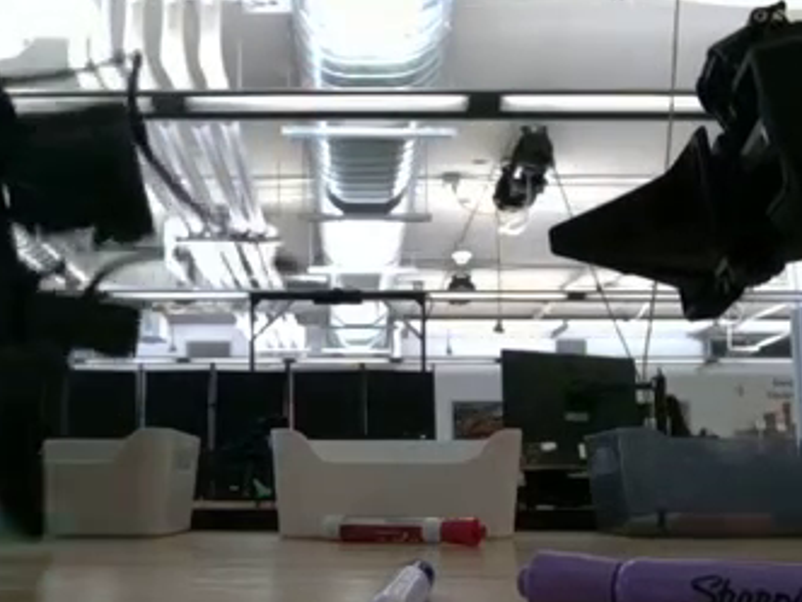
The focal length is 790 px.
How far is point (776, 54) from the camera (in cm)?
28.3
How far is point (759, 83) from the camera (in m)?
0.28
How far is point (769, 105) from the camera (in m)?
0.28
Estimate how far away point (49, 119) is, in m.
0.42
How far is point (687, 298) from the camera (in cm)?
45.1
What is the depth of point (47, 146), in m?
0.41
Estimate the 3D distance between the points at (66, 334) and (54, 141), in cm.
9.9
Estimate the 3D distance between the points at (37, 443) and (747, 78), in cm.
36.2
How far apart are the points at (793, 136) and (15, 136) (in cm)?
35.5
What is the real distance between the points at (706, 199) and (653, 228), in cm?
2.9
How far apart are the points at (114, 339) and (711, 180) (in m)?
0.30
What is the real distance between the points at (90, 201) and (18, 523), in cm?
17.5
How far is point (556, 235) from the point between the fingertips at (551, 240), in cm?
0.6
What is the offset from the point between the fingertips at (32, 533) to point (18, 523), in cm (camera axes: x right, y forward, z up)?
-0.2, -1.5, 0.7
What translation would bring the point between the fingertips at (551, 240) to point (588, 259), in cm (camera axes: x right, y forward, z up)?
1.7, -0.3, -1.0
